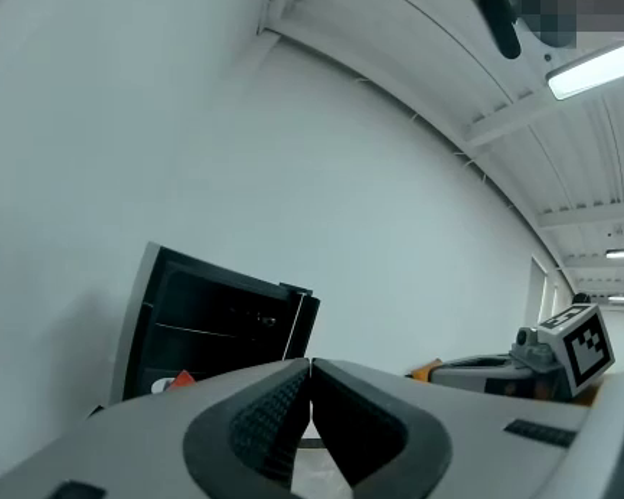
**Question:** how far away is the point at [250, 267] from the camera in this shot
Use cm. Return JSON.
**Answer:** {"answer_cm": 111.3}

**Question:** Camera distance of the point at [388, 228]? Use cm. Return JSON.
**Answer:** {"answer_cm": 140.4}

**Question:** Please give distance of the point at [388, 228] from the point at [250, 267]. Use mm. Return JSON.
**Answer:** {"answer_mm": 916}

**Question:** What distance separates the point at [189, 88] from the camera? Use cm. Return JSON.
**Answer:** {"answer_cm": 79.0}

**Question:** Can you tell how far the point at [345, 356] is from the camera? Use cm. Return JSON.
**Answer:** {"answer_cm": 124.9}

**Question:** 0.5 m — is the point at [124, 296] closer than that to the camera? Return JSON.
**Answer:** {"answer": false}

